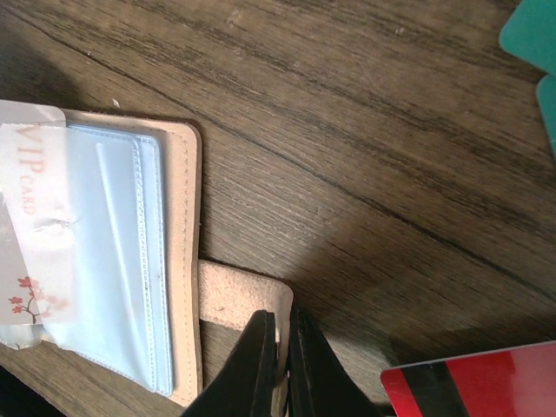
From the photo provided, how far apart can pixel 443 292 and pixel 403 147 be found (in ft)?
0.121

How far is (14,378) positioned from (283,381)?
18.6 centimetres

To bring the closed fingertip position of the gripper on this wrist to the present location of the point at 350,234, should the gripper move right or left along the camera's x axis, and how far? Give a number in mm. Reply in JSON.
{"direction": "right", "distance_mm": 17}

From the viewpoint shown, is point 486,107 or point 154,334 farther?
point 154,334

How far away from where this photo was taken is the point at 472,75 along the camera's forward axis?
2.62 inches

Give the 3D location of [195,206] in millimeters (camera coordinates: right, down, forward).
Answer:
(-23, -1, 97)

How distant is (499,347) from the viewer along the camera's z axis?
0.081 meters

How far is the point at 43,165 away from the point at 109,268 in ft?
0.125

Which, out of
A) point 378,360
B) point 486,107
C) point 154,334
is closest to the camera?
point 486,107

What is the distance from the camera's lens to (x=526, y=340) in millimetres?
78

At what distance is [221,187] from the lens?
9.6cm

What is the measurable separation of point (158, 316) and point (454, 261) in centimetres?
9.1

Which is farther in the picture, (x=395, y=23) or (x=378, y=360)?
(x=378, y=360)

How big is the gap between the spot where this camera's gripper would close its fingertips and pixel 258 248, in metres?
0.024

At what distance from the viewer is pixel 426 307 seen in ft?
0.279

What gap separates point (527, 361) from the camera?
0.250ft

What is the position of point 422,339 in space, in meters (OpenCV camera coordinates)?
(0.038, 0.034, 0.088)

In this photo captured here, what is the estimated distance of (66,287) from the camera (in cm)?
12.0

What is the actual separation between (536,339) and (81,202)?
0.128 m

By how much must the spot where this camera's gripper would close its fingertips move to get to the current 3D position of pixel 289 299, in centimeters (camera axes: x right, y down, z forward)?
(0.2, -0.8, 0.2)

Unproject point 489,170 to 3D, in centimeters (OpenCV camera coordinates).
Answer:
(4.5, -0.8, 7.1)

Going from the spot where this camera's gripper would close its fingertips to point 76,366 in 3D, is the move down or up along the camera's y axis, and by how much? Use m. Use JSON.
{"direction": "down", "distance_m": 0.039}

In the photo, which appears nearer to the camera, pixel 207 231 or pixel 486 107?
pixel 486 107

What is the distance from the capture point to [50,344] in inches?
6.21

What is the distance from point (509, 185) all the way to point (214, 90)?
7.2 cm

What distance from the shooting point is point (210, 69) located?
0.283ft

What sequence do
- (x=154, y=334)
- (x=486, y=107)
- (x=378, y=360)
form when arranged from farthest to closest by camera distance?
(x=154, y=334), (x=378, y=360), (x=486, y=107)
